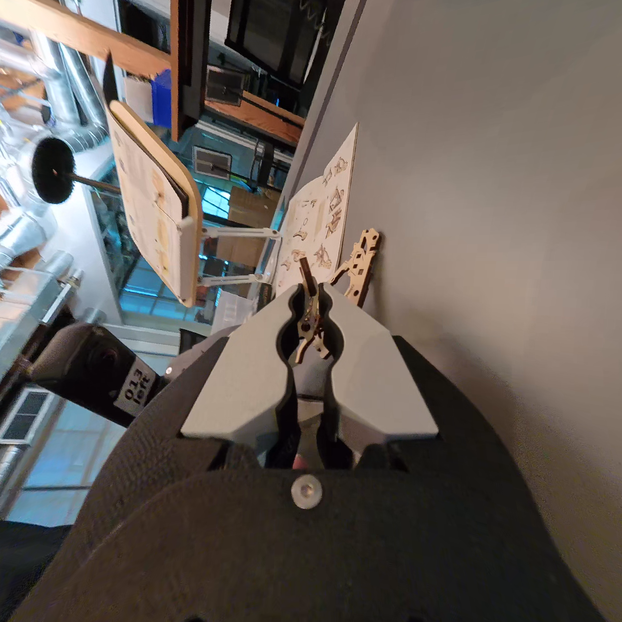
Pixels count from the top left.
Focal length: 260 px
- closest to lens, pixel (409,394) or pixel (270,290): pixel (409,394)
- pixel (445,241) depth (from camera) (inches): 5
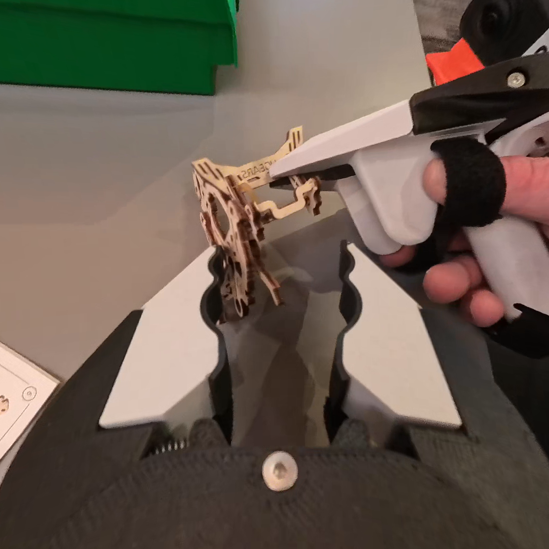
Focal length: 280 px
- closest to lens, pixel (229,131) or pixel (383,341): pixel (383,341)
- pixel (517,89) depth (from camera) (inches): 4
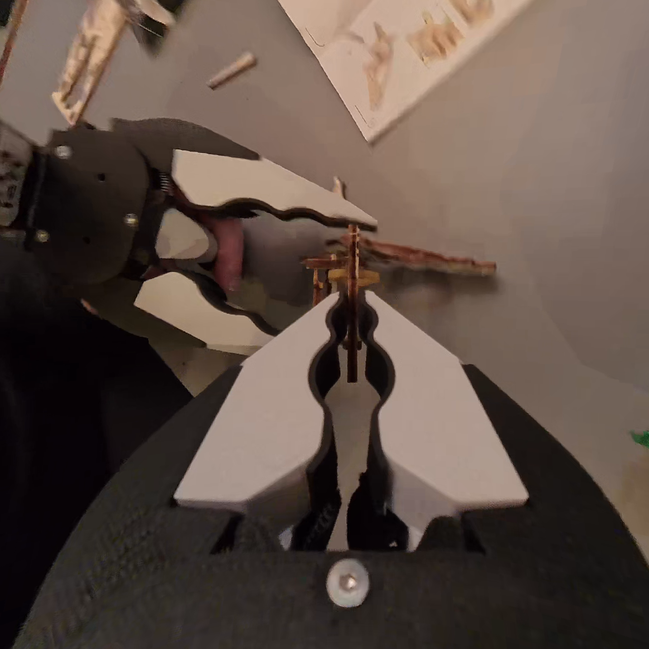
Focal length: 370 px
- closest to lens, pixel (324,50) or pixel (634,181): pixel (634,181)
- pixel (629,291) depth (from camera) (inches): 6
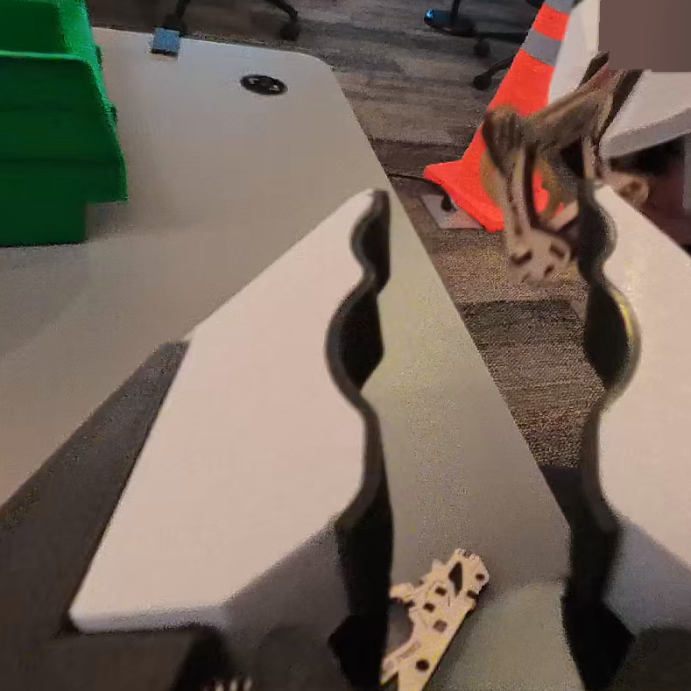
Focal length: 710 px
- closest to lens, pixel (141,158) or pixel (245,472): pixel (245,472)
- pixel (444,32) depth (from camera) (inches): 113
